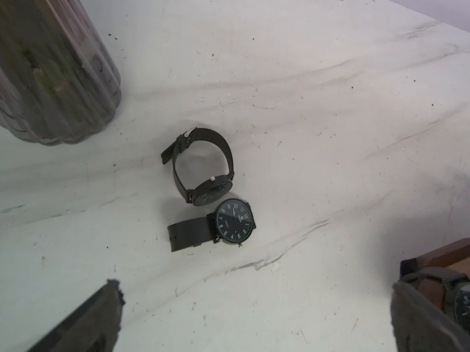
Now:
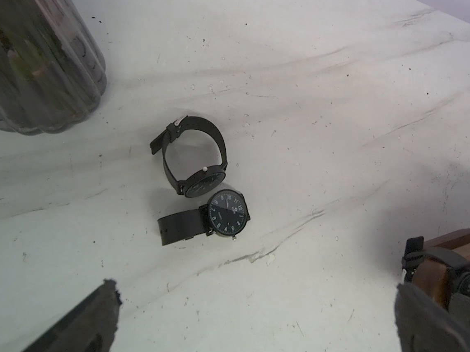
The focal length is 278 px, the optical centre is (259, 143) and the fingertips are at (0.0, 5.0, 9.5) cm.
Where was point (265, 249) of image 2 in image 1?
[270, 257]
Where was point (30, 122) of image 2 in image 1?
[51, 133]
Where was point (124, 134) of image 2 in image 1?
[137, 144]
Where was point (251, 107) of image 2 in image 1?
[257, 119]
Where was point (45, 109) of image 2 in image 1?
[65, 121]
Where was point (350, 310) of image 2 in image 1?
[354, 319]
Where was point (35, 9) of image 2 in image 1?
[60, 32]
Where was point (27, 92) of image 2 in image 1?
[49, 106]
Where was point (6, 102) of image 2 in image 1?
[30, 115]
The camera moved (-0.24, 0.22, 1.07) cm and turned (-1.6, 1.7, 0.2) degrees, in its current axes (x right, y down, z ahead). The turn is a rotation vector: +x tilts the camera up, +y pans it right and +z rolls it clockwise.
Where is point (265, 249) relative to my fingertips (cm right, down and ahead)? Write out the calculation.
Match in image 1: (270, 257)
Lens distortion: small
With the camera's turn undone = (270, 257) rotated by (1.6, -1.7, -0.2) degrees = (262, 248)
Shift in x = 262 - 265 = -3 px, too small to triangulate
Estimated depth: about 26.6 cm
Right of the camera: about 0.5 cm
Down from the camera: about 9.6 cm
Offset = (right, down, depth) - fingertips = (0.5, 9.6, 26.6) - (0.0, 5.0, 9.5) = (0.5, 4.6, 17.1) cm
Between the fingers? no
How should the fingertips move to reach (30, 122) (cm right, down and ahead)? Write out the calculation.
Match in image 1: (51, 133)
Lens distortion: small
With the camera's turn undone = (51, 133) rotated by (1.6, -1.7, -0.2) degrees = (37, 126)
Shift in x = 37 - 30 = 7 px, too small to triangulate
Estimated depth: about 22.3 cm
Right of the camera: about -18.4 cm
Down from the camera: about -1.5 cm
Offset = (right, down, depth) - fingertips = (-18.4, -1.5, 22.3) - (0.0, 5.0, 9.5) = (-18.4, -6.5, 12.8) cm
Between the fingers? no
